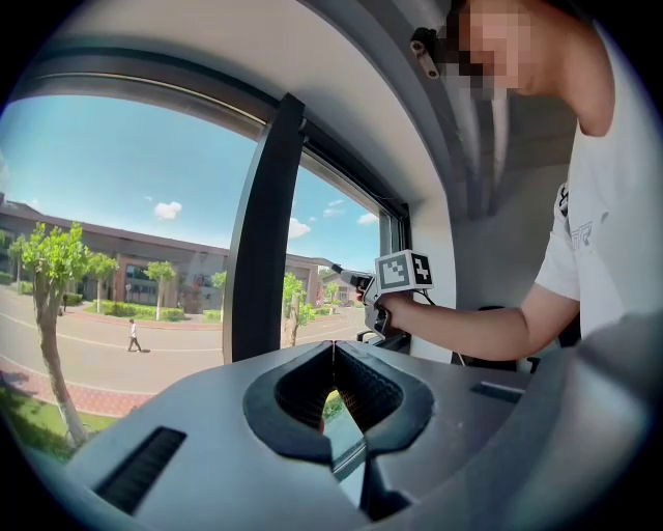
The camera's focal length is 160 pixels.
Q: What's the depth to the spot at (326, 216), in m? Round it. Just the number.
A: 0.61
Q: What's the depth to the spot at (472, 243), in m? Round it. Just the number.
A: 1.43
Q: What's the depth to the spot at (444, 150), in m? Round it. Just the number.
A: 0.72
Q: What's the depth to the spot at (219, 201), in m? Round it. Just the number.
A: 0.33
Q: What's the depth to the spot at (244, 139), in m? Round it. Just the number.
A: 0.37
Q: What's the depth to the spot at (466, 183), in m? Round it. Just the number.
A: 0.95
